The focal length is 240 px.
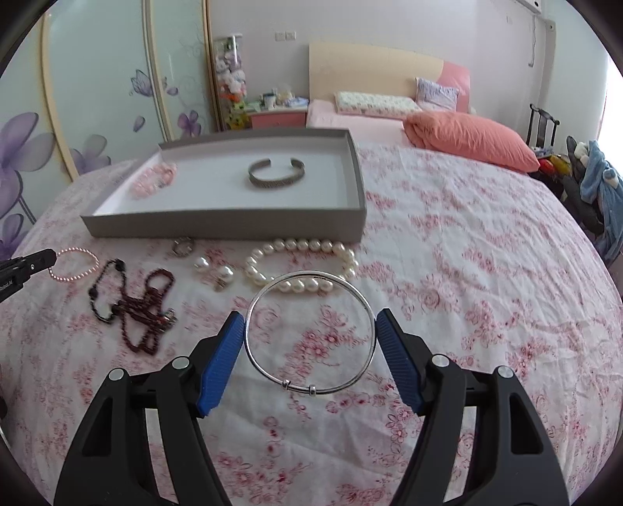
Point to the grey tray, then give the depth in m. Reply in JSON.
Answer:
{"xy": [234, 224], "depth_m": 0.185}

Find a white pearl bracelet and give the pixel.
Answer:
(304, 259)

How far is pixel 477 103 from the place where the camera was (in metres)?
1.61

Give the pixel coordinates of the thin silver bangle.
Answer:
[312, 352]

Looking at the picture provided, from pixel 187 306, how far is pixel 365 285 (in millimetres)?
130

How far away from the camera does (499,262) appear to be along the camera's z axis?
0.18 meters

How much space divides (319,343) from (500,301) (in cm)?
15.0

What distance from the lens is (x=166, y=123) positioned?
3.905 ft

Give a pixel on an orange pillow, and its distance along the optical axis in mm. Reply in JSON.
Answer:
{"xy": [467, 136], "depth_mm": 831}

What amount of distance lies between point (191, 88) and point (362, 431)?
210.1cm

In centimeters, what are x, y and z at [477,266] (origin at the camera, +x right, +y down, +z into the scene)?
(14.7, 1.2, 17.5)

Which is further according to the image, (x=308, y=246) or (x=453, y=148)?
(x=453, y=148)

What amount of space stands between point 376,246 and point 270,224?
0.09 m

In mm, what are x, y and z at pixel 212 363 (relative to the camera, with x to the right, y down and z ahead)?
(-35, 40, 74)

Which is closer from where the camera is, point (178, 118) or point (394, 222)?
point (394, 222)

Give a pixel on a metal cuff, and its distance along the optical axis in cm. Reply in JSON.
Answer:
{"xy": [277, 177], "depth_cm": 27.2}

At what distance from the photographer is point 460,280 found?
165mm

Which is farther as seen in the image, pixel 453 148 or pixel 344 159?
pixel 453 148

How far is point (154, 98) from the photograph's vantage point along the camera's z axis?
1.03 meters

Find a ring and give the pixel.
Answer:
(183, 246)

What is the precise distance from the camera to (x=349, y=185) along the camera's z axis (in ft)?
0.83

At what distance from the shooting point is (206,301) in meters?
0.16

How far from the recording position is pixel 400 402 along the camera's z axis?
109 millimetres
